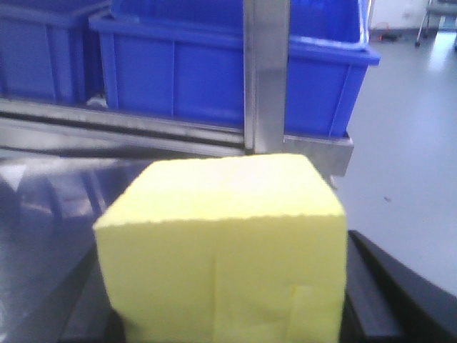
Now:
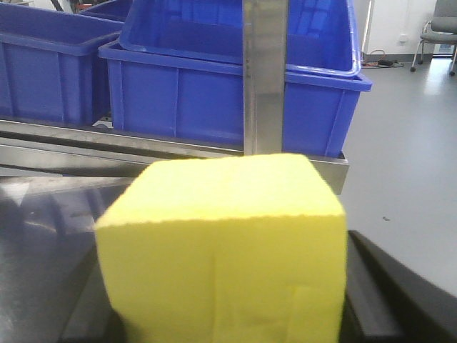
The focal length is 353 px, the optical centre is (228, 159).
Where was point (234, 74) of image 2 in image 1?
[234, 48]
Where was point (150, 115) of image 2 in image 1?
[145, 92]
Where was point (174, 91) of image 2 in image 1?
[170, 67]
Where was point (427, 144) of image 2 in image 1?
[430, 121]
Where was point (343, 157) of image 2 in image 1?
[347, 137]
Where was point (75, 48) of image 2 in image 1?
[64, 20]
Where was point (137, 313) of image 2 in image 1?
moved
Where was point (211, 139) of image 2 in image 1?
[209, 118]
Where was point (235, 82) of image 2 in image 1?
[234, 56]
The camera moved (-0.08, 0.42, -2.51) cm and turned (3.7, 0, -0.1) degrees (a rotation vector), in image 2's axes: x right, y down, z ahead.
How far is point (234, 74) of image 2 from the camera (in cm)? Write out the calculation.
Match in image 1: (234, 48)
Lens distortion: small
With the camera's turn undone = (234, 48) rotated by (-3.7, 0, 0.1) degrees = (234, 73)
Shift in y = 73 - 74 = -1 px, too small to triangulate
Depth ≈ 57.7 cm
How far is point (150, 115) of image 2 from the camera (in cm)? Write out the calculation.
Match in image 1: (145, 92)
Lens distortion: small
With the camera's turn undone = (145, 92) rotated by (-3.7, 0, 0.1) degrees = (146, 115)
Shift in x = 146 - 150 = -4 px, too small to triangulate
Depth ≈ 63.8 cm
